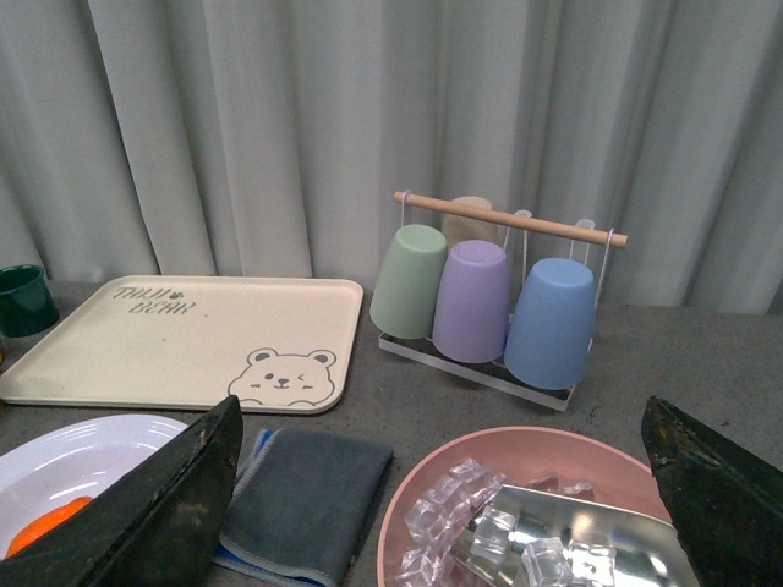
Given the gripper's current pointing direction, how far ahead of the fingertips is the cup rack located at x=508, y=218?
=> That'd be 41.5cm.
Looking down from my wrist, is the cup rack located at x=508, y=218 off to my left? Yes or no?
=> No
